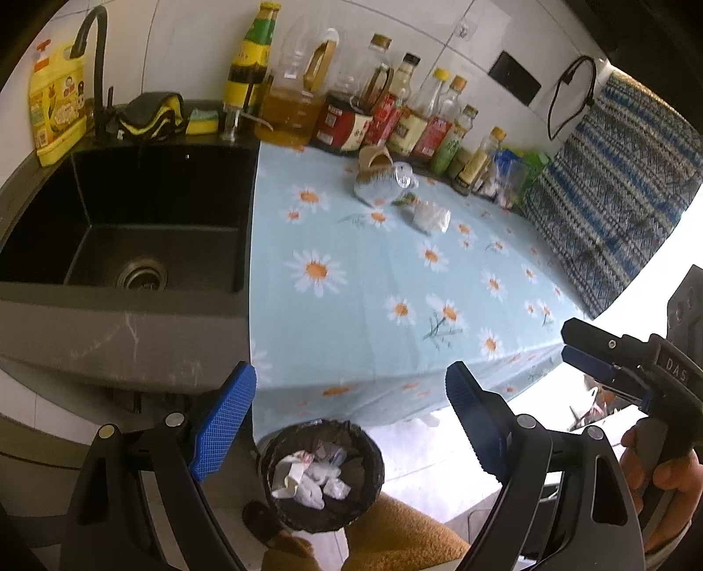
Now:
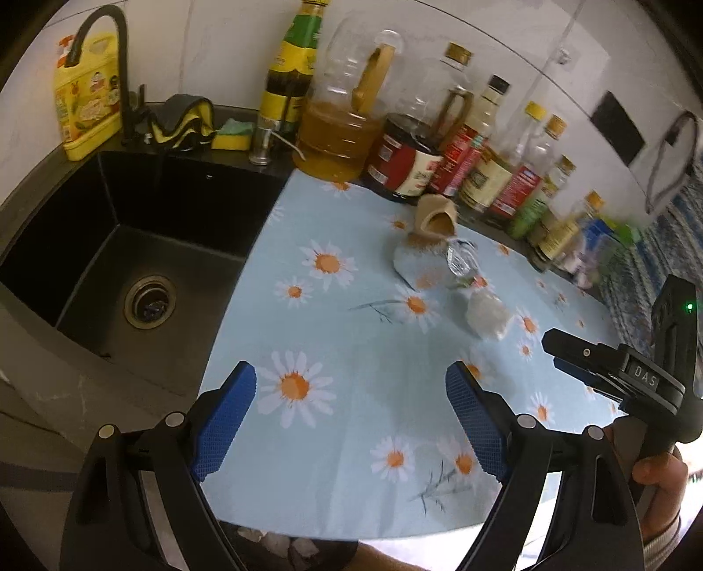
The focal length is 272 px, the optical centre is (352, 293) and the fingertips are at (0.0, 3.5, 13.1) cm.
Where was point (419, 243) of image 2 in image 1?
[371, 175]
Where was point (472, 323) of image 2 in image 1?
[421, 224]
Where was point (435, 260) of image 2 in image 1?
[385, 182]
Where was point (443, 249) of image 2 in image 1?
[390, 172]
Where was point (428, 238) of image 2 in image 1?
[376, 170]
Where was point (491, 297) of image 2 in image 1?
[429, 204]
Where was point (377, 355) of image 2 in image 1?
[362, 247]
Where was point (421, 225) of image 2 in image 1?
[368, 165]
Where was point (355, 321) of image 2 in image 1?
[341, 229]
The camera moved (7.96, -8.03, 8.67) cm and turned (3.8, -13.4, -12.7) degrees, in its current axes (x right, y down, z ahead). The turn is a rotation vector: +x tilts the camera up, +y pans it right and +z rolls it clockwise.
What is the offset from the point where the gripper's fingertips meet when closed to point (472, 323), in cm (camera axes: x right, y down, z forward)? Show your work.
Match in image 1: (421, 224)
Lens distortion: too large to triangulate
Depth by eye ~ 28.4 cm
Right of the camera ~ 13.5 cm
Down from the camera ~ 3.4 cm
From the fingertips = (right, down, depth) - fingertips = (13.5, 3.4, 28.4) - (0.0, 3.5, 13.1) = (13.5, -0.1, 15.3) cm
Is that point where the fingertips would close? no
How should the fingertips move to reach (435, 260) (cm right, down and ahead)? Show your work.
Match in image 1: (385, 182)
Lens distortion: too large to triangulate
Depth by eye ~ 24.9 cm
Right of the camera ~ 7.9 cm
Down from the camera ~ -3.2 cm
From the fingertips = (right, down, depth) - fingertips = (7.9, -3.2, 24.9) - (0.0, 3.5, 13.1) = (7.9, -6.7, 11.8) cm
Is that point where the fingertips would close? no
